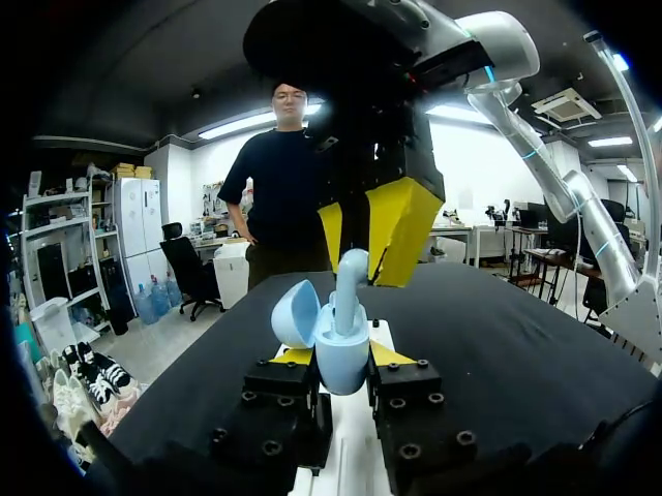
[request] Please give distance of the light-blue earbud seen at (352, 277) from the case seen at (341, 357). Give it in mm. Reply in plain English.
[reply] Around 33 mm, point to point.
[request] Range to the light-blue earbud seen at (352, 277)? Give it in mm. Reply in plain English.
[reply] 80 mm.
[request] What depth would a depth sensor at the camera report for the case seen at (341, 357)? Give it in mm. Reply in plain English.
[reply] That's 81 mm.
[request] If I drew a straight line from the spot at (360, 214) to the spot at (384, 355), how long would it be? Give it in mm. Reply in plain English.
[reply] Roughly 66 mm in a straight line.
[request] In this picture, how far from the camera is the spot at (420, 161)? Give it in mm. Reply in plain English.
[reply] It's 71 mm away.
